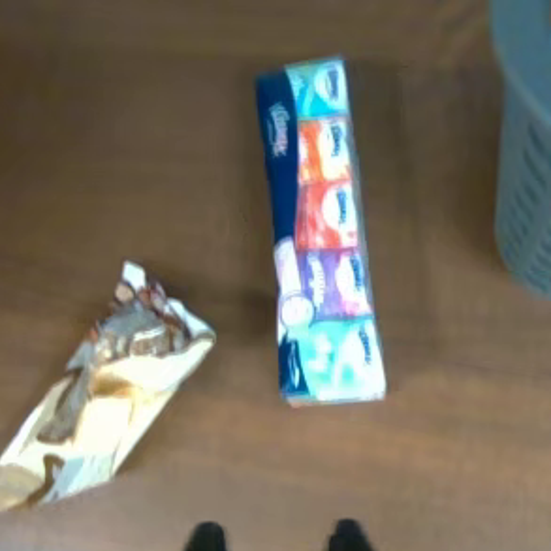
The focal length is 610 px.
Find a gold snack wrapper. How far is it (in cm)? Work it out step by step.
Location: (147, 345)
Edges: (20, 507), (172, 299)
Span in the image = √((172 − 20)² + (507 − 299)²) = 258 px
True span ≈ 18.5 cm
Depth = focal length × true span / span in the image = 610 × 18.5 / 258 = 43.7 cm
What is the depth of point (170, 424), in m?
0.48
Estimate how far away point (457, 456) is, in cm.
45.2
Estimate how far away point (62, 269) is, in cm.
52.8
